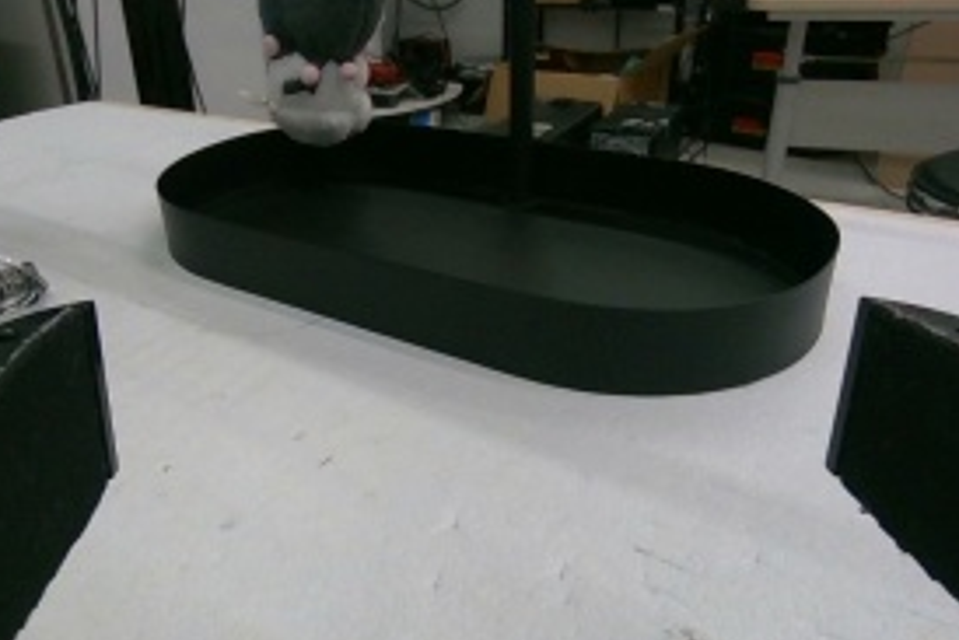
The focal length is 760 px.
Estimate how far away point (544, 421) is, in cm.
22.0
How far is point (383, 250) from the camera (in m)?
0.339
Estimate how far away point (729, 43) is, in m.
2.474
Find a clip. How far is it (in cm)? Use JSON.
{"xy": [5, 281], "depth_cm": 31.1}
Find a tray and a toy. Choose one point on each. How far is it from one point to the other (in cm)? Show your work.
Tray: at (701, 340), depth ~ 21.8 cm
Toy: at (316, 1), depth ~ 34.8 cm
Offset across the image ~ 19.3 cm
Depth offset = 34.8 - 21.8 = 13.0 cm
Straight-line distance = sqrt(offset across the image**2 + depth offset**2) = sqrt(19.3**2 + 13.0**2) = 23.3 cm
